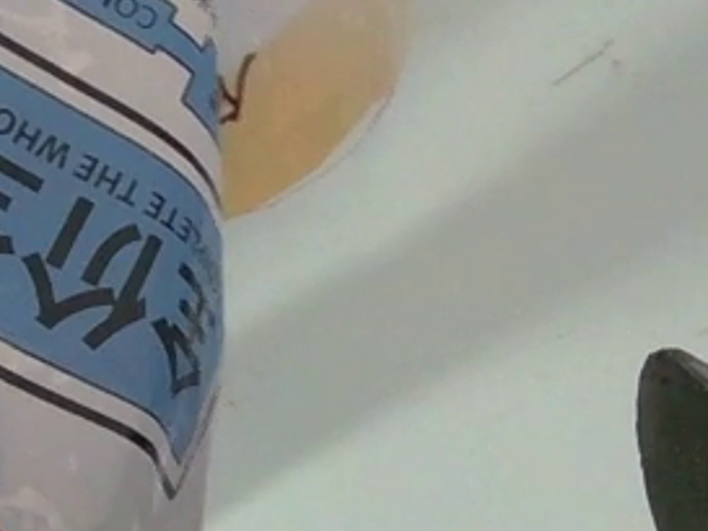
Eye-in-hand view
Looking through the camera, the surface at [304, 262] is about 0.412 metres away.
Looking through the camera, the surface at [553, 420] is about 0.478 metres away.
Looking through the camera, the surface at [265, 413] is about 0.442 metres away.
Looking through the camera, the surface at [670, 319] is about 0.465 metres away.
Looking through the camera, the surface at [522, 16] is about 0.382 metres away.
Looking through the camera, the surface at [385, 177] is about 0.401 metres away.
